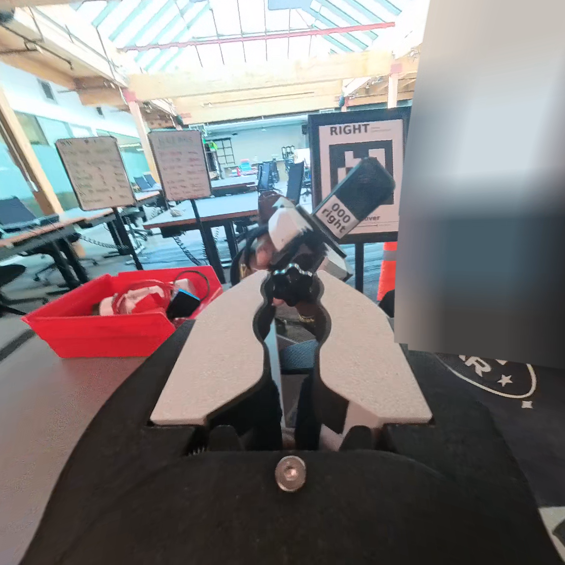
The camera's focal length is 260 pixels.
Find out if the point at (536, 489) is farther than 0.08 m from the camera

yes

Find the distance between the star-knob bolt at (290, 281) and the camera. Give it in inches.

The depth is 5.1 in.

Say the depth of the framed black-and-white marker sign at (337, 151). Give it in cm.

The depth is 63.8 cm.

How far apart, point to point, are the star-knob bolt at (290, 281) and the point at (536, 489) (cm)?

Around 21.3 cm, point to point.

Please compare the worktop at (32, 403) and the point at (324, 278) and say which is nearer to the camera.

The point at (324, 278) is nearer.

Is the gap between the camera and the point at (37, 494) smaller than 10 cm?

no

